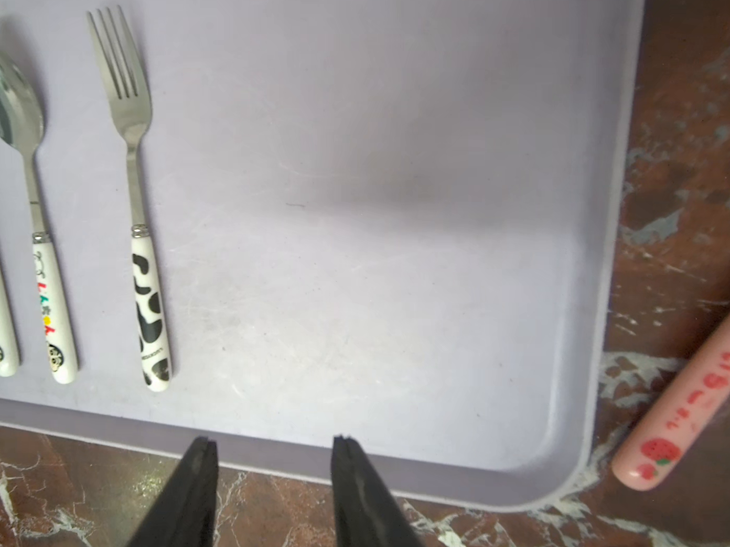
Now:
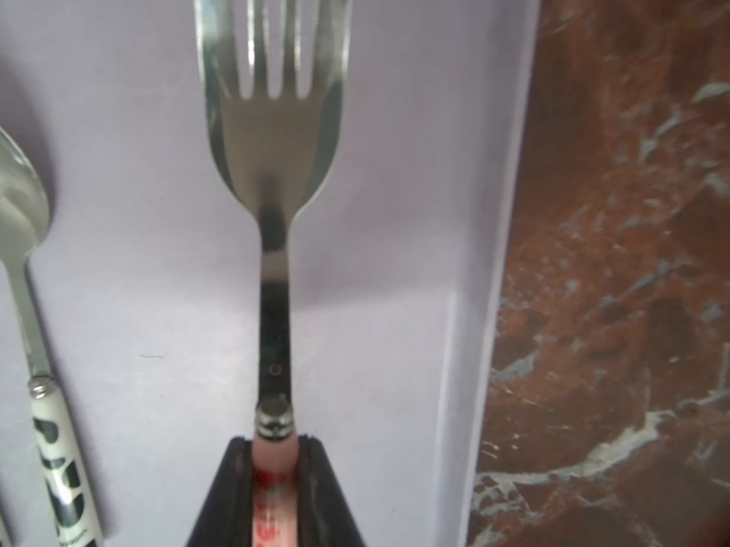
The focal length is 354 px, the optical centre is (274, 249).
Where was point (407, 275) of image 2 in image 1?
[530, 124]
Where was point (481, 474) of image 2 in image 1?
[613, 354]
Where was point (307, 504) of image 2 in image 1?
on the gripper
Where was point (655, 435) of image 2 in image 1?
out of view
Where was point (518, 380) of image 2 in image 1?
[660, 242]
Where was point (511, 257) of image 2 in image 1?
[645, 104]
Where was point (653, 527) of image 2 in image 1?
out of view
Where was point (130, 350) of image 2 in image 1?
[280, 198]
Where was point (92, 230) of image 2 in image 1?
[264, 96]
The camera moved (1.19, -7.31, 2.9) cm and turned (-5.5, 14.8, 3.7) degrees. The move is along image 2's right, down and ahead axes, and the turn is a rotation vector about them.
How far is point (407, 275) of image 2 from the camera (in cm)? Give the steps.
In image 1: (530, 124)
Lens distortion: small, but non-square pixels can throw off triangulation
Estimated depth ≈ 12.3 cm
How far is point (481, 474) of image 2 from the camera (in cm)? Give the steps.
In image 1: (613, 354)
Lens distortion: small, but non-square pixels can throw off triangulation
Estimated depth ≈ 15.0 cm
